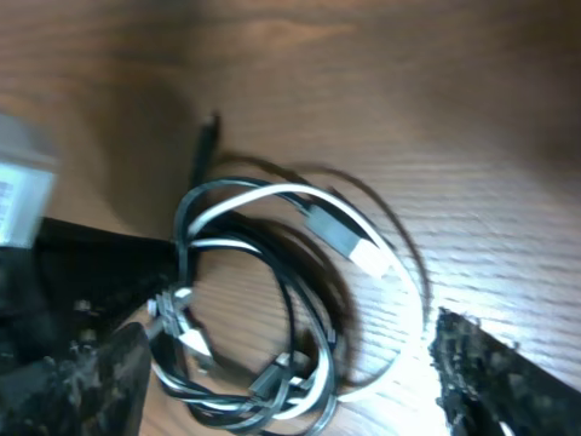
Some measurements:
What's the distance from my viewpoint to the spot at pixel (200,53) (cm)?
~20.5 centimeters
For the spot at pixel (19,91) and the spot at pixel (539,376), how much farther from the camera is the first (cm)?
~26.1 centimeters
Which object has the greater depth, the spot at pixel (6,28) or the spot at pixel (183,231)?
the spot at pixel (6,28)
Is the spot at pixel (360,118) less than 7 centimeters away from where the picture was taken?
no
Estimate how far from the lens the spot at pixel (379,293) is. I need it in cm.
~17.3 centimeters
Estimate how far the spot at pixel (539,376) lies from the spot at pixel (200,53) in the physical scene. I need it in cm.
~20.0 centimeters
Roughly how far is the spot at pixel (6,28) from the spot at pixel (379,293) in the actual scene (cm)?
~36.8 centimeters
